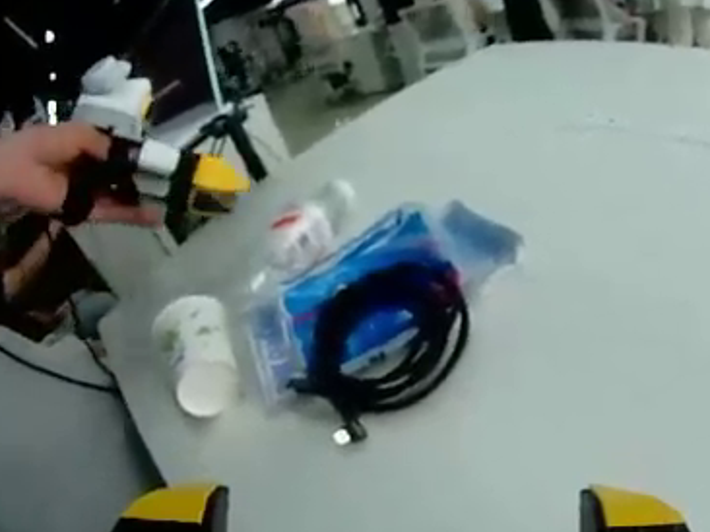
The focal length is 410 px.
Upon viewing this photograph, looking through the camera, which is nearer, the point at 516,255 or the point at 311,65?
the point at 516,255

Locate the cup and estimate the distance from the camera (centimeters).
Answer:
(198, 354), 27.7 centimeters

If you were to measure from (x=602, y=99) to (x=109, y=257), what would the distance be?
1752 millimetres

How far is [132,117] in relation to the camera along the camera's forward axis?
310 millimetres

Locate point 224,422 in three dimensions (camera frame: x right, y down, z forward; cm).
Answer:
(-10.2, 11.6, 28.5)

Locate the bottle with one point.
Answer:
[303,230]

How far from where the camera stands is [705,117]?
36.5 cm

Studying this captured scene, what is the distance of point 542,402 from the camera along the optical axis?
0.661ft

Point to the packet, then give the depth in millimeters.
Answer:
(305, 303), 295 millimeters

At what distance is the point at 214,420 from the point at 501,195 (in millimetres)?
329

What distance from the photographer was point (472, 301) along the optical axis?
11.21 inches

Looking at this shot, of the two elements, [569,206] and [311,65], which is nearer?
[569,206]

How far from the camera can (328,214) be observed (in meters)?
0.403

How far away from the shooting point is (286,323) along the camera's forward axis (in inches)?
11.33

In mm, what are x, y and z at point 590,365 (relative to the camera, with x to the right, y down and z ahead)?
(136, 57, 205)

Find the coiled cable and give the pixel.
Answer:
[383,332]

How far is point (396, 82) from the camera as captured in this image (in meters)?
3.664

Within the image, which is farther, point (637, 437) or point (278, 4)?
point (278, 4)

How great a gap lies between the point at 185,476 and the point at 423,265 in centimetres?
23.7

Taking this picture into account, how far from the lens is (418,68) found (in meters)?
2.957

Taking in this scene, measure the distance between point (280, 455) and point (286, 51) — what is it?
16.684 feet
